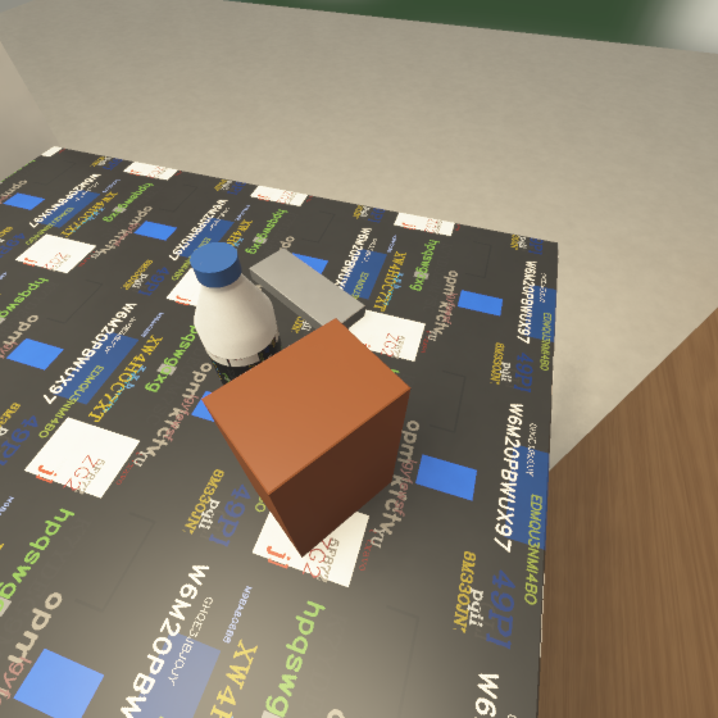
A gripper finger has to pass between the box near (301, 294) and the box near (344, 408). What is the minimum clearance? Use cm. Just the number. 10
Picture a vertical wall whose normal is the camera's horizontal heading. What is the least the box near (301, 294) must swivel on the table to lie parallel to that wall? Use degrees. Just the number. 44
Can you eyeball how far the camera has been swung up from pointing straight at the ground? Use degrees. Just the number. 36
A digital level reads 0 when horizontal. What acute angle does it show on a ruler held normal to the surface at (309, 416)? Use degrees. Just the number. 90
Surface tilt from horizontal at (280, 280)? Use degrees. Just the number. 1
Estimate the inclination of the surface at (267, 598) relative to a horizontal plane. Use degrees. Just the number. 0
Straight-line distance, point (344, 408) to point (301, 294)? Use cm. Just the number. 27
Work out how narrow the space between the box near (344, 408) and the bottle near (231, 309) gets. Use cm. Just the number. 4
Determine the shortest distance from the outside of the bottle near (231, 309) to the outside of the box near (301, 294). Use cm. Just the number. 7
